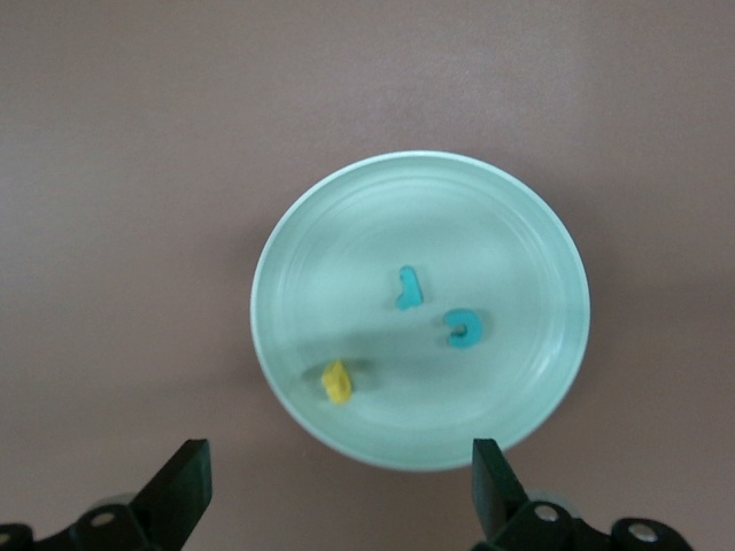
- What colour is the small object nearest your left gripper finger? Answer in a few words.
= Bright yellow
- Checking: how far is the green plate seen at x=334, y=241 from my camera right now (m)?
= 0.265
- What distance is point x=153, y=127 from the camera at (m)?
= 0.266
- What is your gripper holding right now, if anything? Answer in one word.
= Nothing
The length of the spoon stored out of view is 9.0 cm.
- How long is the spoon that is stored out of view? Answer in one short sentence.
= The spoon is 9.0 cm long.
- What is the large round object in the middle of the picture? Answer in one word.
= Plate
- How much larger is the depth of point x=277, y=459 than that of point x=270, y=195 (m)?
= 0.045
- does the camera sit more than 0.5 m from point x=687, y=126
(Y/N)
= N
